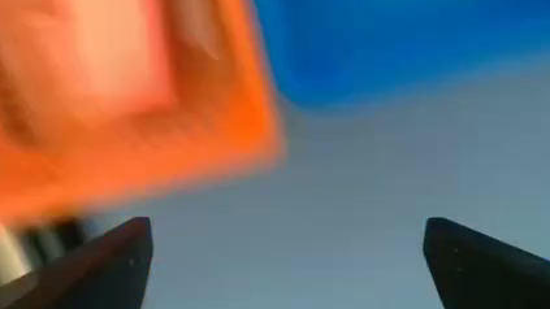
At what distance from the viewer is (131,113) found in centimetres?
14.5

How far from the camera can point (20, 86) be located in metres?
0.149

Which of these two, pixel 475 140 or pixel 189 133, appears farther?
pixel 475 140

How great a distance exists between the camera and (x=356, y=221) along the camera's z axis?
0.194 meters

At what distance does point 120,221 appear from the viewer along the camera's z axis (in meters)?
0.191

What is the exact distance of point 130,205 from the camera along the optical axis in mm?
189

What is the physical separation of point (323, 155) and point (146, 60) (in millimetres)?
84

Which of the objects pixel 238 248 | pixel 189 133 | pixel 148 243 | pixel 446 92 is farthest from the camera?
pixel 238 248

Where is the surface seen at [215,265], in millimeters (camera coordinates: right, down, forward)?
(-29, 53, 200)

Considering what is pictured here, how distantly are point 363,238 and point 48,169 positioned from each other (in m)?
0.135

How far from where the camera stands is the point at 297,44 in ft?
0.554

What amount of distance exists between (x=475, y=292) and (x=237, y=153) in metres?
0.072

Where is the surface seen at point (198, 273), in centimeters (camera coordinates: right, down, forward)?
(-3.7, 5.8, 20.1)

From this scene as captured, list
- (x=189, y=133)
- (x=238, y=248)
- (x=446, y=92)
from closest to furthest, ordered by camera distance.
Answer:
(x=189, y=133) → (x=446, y=92) → (x=238, y=248)

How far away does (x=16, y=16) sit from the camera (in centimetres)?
14.6

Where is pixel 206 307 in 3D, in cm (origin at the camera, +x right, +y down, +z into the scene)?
(-3.5, 7.6, 20.7)

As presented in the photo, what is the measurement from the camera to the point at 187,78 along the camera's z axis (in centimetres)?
14.2

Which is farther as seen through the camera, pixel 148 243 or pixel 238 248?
pixel 238 248

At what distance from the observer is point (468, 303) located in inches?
3.51

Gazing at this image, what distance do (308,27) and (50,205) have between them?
0.114m

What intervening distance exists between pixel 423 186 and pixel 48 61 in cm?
16.0

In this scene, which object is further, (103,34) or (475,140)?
(475,140)

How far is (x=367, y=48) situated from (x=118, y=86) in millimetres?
96
